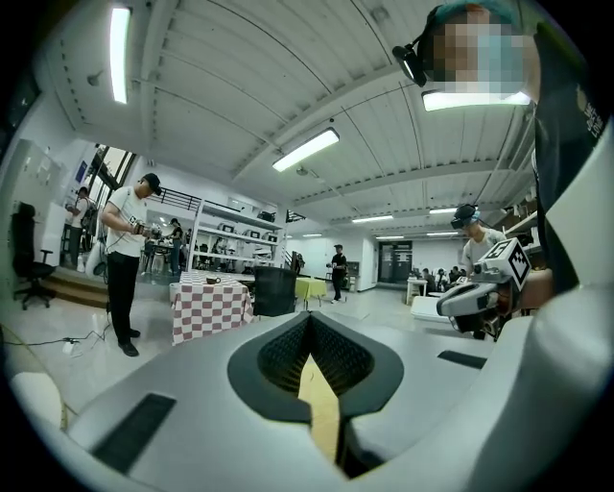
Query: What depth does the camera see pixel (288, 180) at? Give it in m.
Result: about 3.342 m
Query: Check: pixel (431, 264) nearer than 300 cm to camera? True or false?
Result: false
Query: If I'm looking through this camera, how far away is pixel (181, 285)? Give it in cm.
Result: about 90.6 cm
